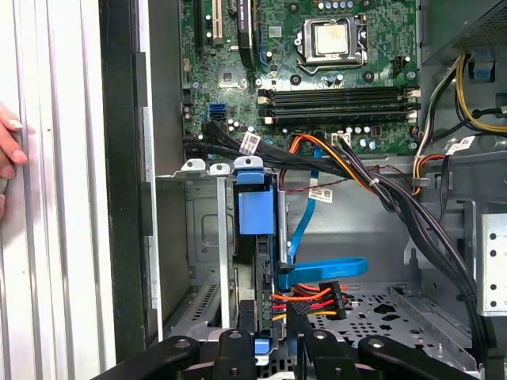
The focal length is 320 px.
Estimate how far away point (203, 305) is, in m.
0.280
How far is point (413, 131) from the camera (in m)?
0.311
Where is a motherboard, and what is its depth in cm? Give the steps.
Position in the image: (277, 69)
Endpoints: (182, 77), (417, 77)
Span in pixels = 417 - 182 = 235 px
Real span ≈ 24.5 cm
Distance from the camera = focal length × real span / span in pixels = 320 × 24.5 / 235 = 33.4 cm
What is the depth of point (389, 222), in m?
0.346
